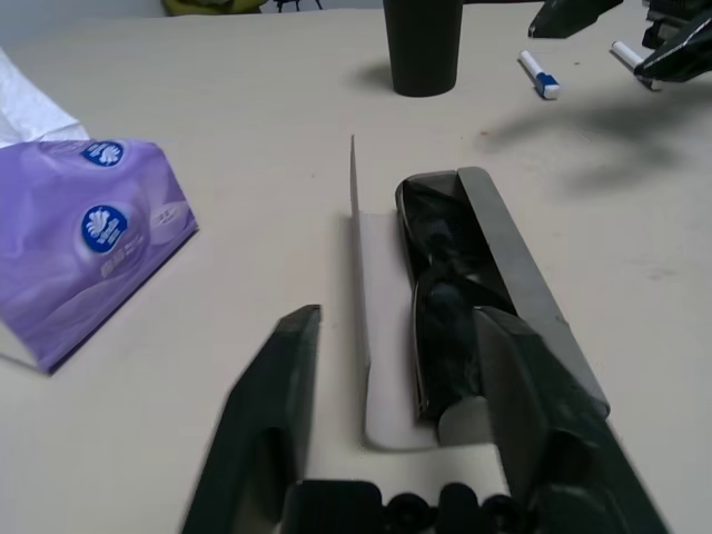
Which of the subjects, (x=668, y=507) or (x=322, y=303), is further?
(x=322, y=303)

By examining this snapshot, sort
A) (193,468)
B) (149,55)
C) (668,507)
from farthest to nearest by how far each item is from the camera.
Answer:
(149,55)
(193,468)
(668,507)

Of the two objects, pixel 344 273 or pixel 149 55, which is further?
pixel 149 55

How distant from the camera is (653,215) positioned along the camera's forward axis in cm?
23.9

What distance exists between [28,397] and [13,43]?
1.023 metres

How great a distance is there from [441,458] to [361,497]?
0.357ft

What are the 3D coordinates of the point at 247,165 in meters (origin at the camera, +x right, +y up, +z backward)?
(-0.088, 0.083, -0.345)

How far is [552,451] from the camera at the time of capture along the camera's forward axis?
0.073 m

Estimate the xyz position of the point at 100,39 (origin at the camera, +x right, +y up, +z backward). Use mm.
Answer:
(-484, 433, -806)

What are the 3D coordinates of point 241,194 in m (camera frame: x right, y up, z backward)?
(-0.084, 0.054, -0.312)

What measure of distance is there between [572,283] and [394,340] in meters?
0.092

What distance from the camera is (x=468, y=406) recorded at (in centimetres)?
15.0

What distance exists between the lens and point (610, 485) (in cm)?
6.2

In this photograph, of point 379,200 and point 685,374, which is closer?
point 685,374

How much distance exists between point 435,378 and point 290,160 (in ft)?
0.776

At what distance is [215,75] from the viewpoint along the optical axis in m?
0.534

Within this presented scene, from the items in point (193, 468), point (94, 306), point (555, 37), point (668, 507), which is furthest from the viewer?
point (555, 37)

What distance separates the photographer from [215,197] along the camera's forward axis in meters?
0.314

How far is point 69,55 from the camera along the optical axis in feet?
2.397

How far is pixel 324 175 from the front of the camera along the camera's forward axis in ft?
1.042

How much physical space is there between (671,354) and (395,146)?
0.230m

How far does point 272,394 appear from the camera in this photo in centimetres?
7.9

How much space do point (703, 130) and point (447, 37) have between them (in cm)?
20.5
